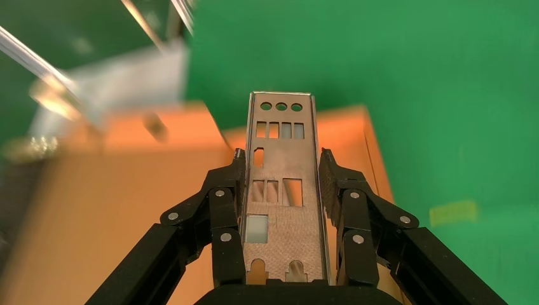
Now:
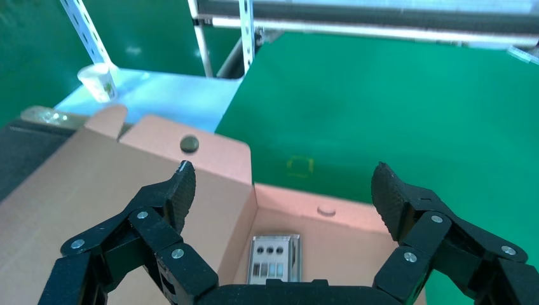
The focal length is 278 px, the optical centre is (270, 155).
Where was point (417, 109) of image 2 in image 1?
out of view
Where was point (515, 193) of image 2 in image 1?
[493, 40]
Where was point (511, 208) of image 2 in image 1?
[489, 57]
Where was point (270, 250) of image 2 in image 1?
hidden
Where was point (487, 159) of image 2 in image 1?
[462, 15]
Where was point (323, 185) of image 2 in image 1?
hidden
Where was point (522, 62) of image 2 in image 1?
out of view
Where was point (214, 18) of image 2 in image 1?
out of view
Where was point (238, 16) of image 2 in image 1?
out of view
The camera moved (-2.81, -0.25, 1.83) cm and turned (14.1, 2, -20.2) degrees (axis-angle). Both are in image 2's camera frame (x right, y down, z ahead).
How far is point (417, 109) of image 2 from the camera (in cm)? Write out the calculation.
Same point in image 1: out of view, so can't triangulate
Depth by eye: about 47.5 cm
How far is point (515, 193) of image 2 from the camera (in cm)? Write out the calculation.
Same point in image 1: (493, 40)
Lens distortion: small
Without the rotation = (493, 40) rotated by (-14.1, -2, 20.2) degrees = (483, 190)
Parallax in x = 483 - 515 = -32 px
Pixels from centre = 483 - 270 = 213 px
Depth = (focal length * move right - pixels from centre * move ahead) / parallax = (278 * (-2.81) - 213 * 1.83) / (-32) = (-781.18 - 389.79) / (-32) = -1170.97 / (-32) = 36.6 cm
